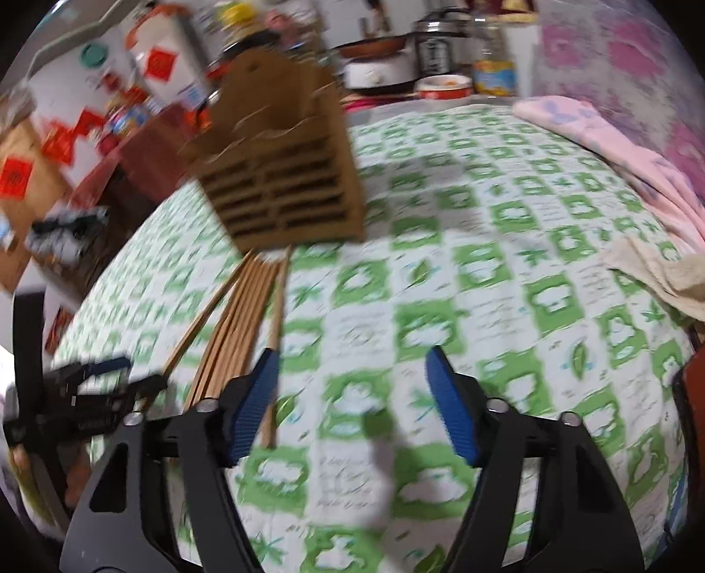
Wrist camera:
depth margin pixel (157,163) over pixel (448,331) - 119 cm.
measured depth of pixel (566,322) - 14 cm.
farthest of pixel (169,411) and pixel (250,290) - Pixel (250,290).
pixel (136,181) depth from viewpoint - 120 cm.
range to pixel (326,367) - 17 cm.
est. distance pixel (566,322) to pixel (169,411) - 30 cm.
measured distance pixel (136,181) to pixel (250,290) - 172 cm.
